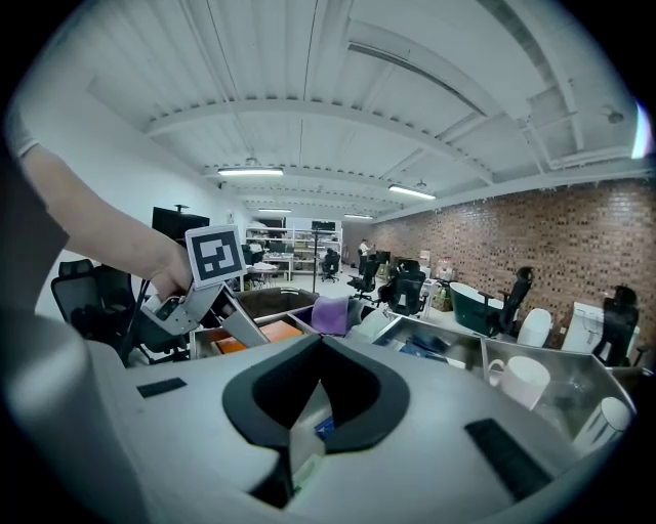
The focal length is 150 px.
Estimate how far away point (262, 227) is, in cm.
439.2
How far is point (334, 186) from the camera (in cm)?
383.0
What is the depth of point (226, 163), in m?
2.580
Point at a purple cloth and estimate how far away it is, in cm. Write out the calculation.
Location: (329, 311)
Opposite edges: (312, 313), (347, 315)
Size in pixels = √((347 − 312)² + (315 − 313)²) = 35 px
True size ≈ 9.2 cm
Depth = focal length × true size ÷ size in pixels = 150 × 9.2 ÷ 35 = 39.4 cm
